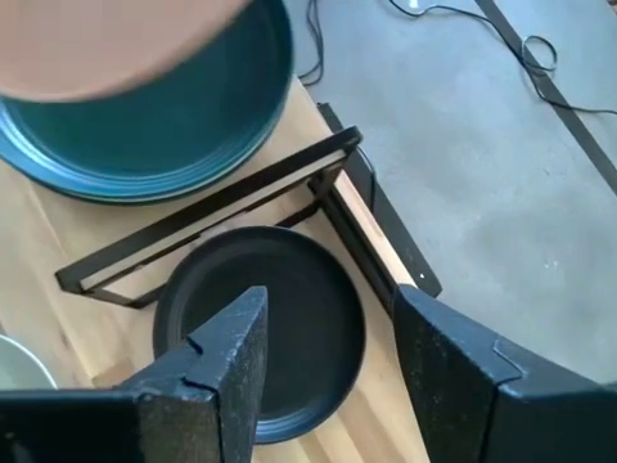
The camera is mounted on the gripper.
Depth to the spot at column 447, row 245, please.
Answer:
1407 millimetres.
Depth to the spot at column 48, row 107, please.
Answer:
247 millimetres.
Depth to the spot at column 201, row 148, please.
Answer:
256 millimetres.
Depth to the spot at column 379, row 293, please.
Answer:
427 millimetres.
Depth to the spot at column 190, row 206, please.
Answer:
243 millimetres.
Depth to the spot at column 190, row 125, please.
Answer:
262 millimetres.
